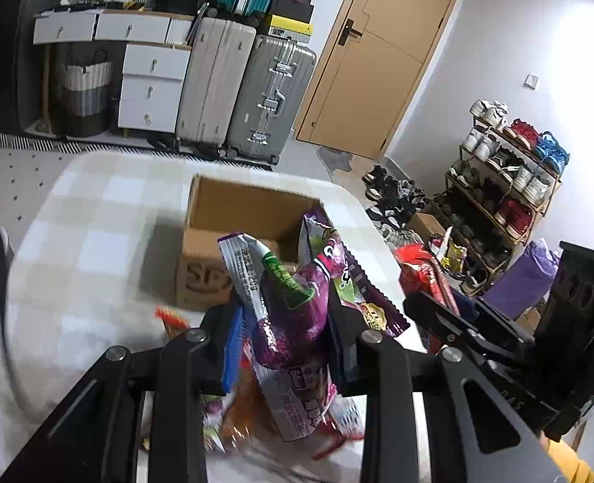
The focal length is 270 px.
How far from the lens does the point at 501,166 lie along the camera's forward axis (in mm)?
1252

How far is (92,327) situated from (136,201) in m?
0.26

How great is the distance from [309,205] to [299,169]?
1314 millimetres

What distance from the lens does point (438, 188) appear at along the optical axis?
1953 millimetres

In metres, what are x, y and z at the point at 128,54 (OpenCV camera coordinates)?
(-0.862, -0.938, 0.935)

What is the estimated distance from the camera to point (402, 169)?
7.605 ft

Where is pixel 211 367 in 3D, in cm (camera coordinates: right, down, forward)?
(-2.5, 3.8, 7.2)

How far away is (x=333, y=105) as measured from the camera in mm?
1954

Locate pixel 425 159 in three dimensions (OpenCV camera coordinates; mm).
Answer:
(1111, -671, 2056)

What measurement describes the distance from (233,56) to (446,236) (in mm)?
1338

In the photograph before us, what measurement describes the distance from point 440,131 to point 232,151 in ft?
5.48

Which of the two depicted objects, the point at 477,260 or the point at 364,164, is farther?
the point at 364,164

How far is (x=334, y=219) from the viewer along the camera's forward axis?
62.1 centimetres

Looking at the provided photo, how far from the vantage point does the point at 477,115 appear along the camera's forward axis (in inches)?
53.04

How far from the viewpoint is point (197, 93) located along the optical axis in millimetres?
1222

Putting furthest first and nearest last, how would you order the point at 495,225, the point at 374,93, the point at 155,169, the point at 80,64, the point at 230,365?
1. the point at 374,93
2. the point at 495,225
3. the point at 80,64
4. the point at 155,169
5. the point at 230,365

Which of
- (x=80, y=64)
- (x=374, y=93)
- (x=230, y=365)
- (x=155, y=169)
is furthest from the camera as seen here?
(x=374, y=93)

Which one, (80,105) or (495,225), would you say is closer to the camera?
(80,105)

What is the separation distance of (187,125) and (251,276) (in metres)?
1.53

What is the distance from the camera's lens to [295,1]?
105.6 cm

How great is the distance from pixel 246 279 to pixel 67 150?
64.45 inches

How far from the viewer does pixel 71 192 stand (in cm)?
38.0

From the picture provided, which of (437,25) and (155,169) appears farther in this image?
(437,25)
